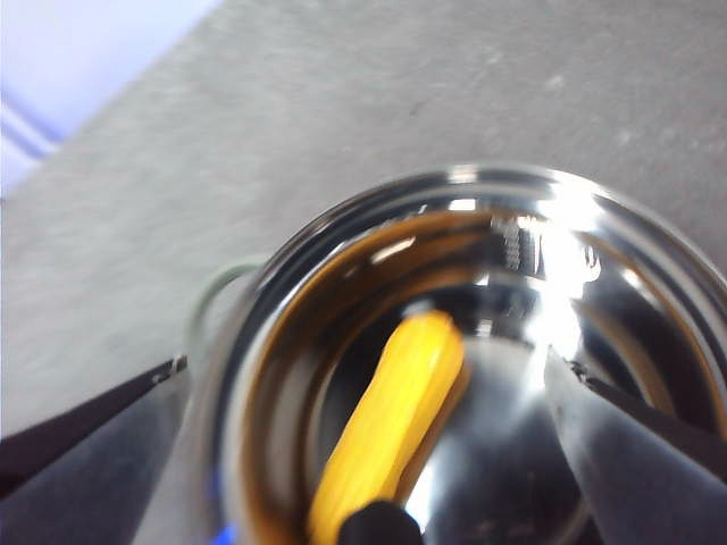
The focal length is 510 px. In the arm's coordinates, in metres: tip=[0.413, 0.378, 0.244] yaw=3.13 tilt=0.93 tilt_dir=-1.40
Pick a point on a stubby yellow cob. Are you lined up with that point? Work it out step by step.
Stubby yellow cob: at (420, 363)
Spot straight below the gripper: (445, 484)
Gap right in the image ≈ -0.004 m
Gap up in the image ≈ 0.049 m
Image right, in the arm's axes = (cos(yaw), sin(yaw)) = (cos(3.13), sin(3.13)) = (-1.000, 0.012)
Image up, in the arm's axes = (-sin(yaw), cos(yaw)) = (-0.012, -1.000)
Move = gap right · image right + gap up · image up = -0.004 · (-1.000, 0.012) + 0.049 · (-0.012, -1.000) = (0.003, -0.049) m
Target = tip + move = (0.413, 0.378) + (0.003, -0.049) = (0.416, 0.329) m
Distance to move = √(0.003² + (-0.049)²) = 0.049 m
Lined up (within 0.02 m)? 0.049 ≥ 0.02, so no
